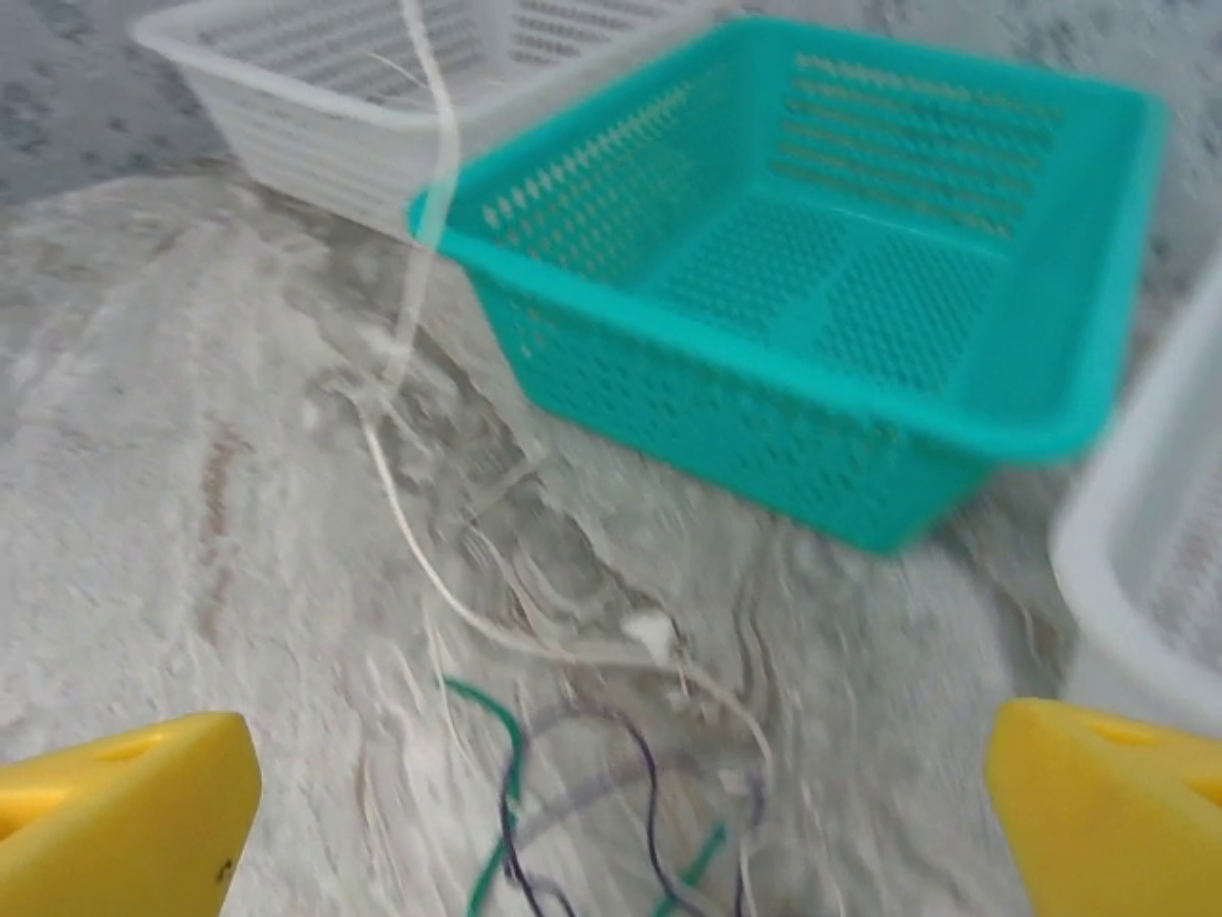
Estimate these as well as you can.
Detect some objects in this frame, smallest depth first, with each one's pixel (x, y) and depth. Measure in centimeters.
1. white plastic basket: [1081, 499], 19.4 cm
2. purple string: [533, 887], 22.2 cm
3. green string: [699, 864], 22.7 cm
4. white string: [438, 201], 29.8 cm
5. white plastic basket: [327, 104], 36.9 cm
6. teal plastic basket: [839, 283], 45.2 cm

